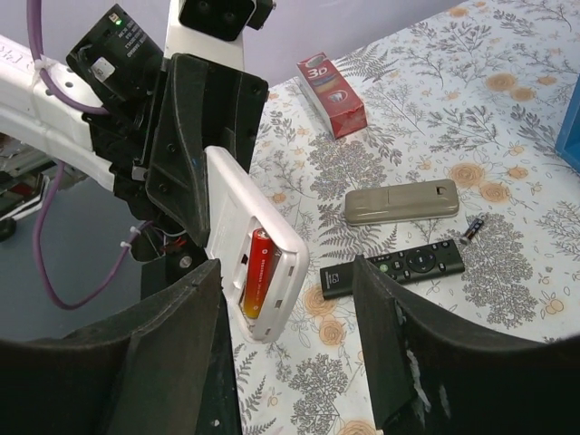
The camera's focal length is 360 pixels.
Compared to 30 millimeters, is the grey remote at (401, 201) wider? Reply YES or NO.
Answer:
YES
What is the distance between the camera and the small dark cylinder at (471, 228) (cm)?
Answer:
That's 38.7 centimeters.
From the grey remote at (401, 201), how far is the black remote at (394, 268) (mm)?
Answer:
~86 millimeters
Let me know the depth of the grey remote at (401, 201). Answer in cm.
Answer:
42.1 centimeters or so.
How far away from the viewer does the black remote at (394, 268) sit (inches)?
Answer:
Approximately 15.1 inches.
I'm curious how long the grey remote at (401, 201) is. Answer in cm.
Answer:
Probably 13.0 centimeters.
